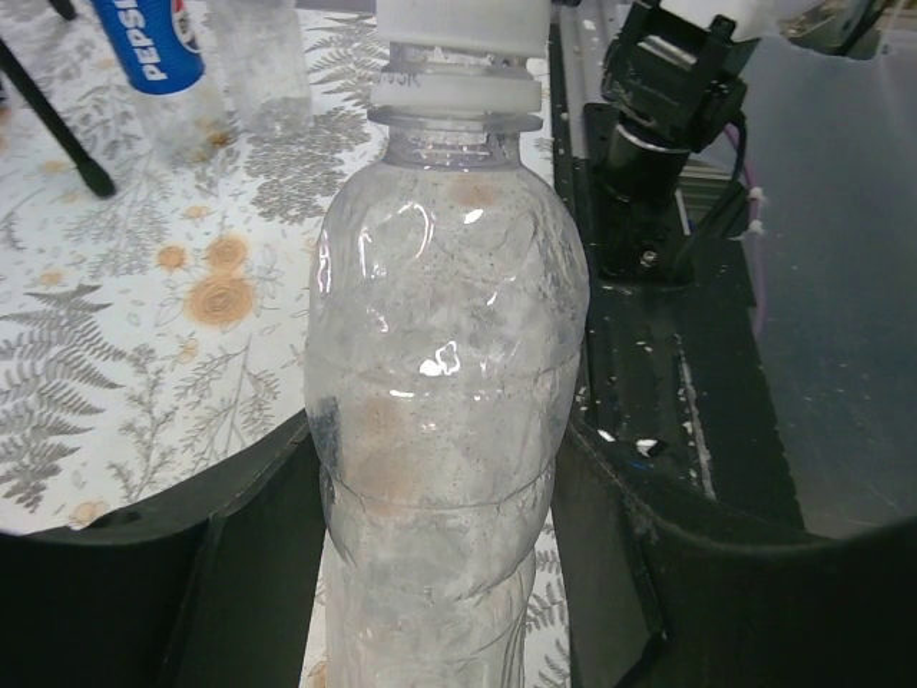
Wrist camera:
are my fingertips left of the Pepsi bottle at [151, 43]? No
Do the jaws appear to the right of the black tripod leg at [50, 121]? Yes
